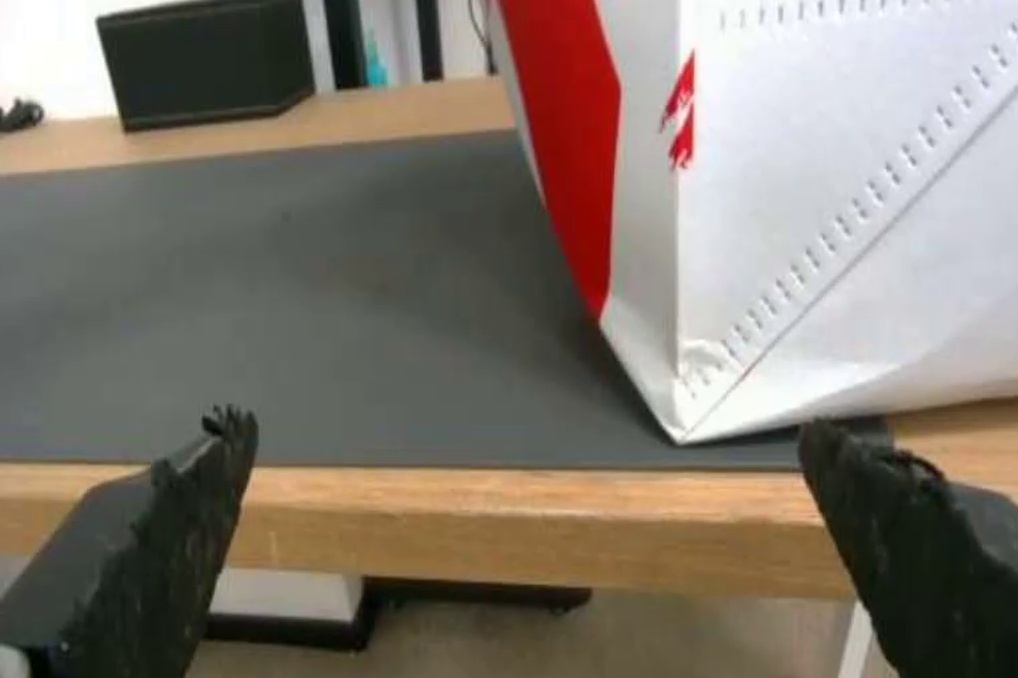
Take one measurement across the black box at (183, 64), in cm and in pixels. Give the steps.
Actual span ≈ 22.6 cm
Edge pixels: (111, 75), (309, 47)
Span in the image = √((309 - 111)² + (75 - 47)²) = 200 px
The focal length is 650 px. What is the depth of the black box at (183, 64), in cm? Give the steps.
Depth = focal length × actual span / span in the image = 650 × 22.6 / 200 = 73.5 cm
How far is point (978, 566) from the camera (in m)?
0.083
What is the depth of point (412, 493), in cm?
22.4
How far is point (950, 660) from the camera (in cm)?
8.8
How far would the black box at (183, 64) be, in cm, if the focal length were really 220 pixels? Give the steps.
Depth = focal length × actual span / span in the image = 220 × 22.6 / 200 = 24.9 cm
